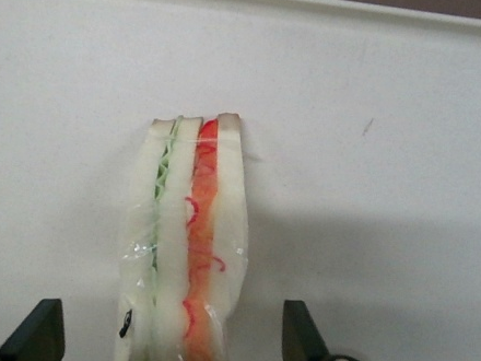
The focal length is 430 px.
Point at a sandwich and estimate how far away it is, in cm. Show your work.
Location: (183, 268)
Edges: (120, 271), (245, 274)
Apparent size = √((245 - 120)² + (274 - 271)²) = 125 px
Real size ≈ 5.3 cm
Distance = focal length · real size / apparent size = 430 · 5.3 / 125 = 18.2 cm
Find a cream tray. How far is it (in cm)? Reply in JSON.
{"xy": [423, 126], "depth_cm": 21.8}
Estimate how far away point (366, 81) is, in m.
0.217
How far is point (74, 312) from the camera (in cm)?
22.9
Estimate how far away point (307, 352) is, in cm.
11.5
